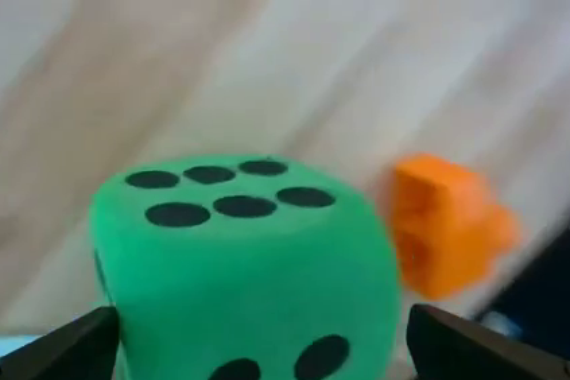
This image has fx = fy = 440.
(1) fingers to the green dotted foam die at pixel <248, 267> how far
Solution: 0.8 in
